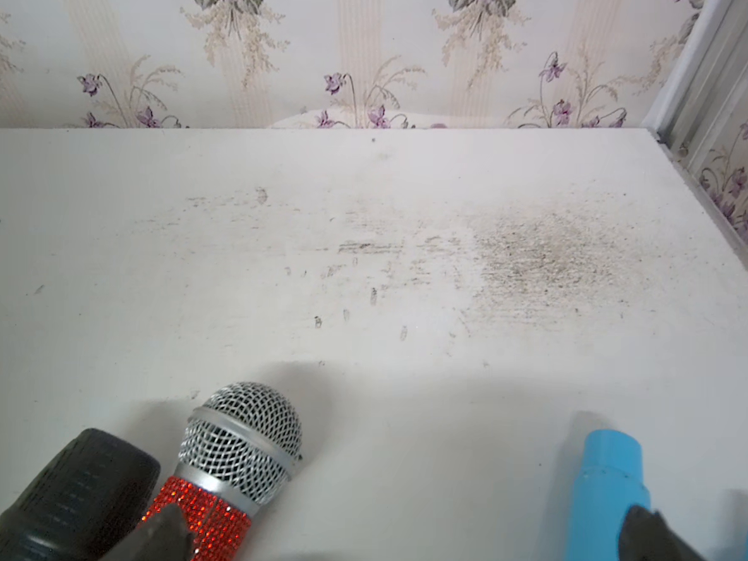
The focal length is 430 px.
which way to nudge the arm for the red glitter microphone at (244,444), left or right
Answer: left
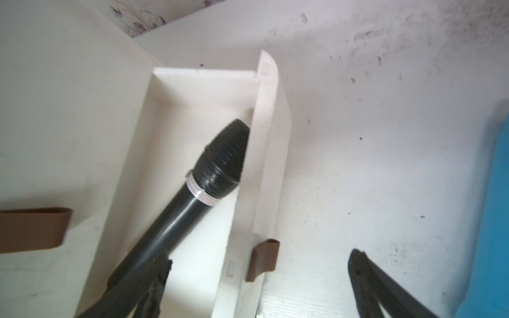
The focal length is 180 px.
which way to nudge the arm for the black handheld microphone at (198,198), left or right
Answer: left
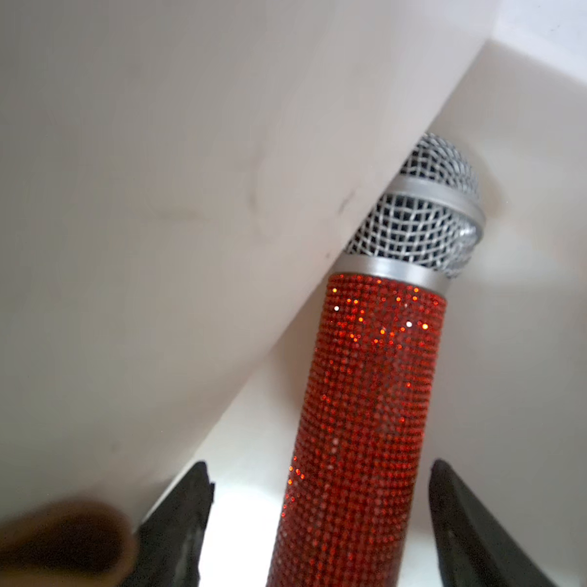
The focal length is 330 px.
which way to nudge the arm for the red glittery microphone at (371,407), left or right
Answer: right
